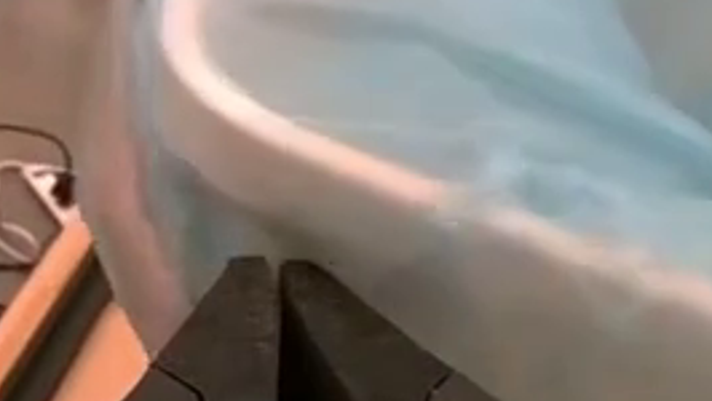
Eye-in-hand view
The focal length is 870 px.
Judge whether point (204, 330) lies more than 0.19 metres away from the camera. (Y/N)
Answer: N
Depth estimate for point (62, 65), please. [meters]
Answer: 2.007 metres
What distance is point (60, 49) from the camera at, in meters?
Answer: 2.055 metres
Point (25, 33) or point (258, 372), which one's closer?
Answer: point (258, 372)
Using depth, how far is point (204, 330) from point (258, 372), in meters?
Answer: 0.011 metres
Looking at this photo, what's the depth of point (247, 372), in meters?
Answer: 0.074 metres
what's the real distance point (60, 49) to point (25, 33)
[meters]
Answer: 0.111 metres
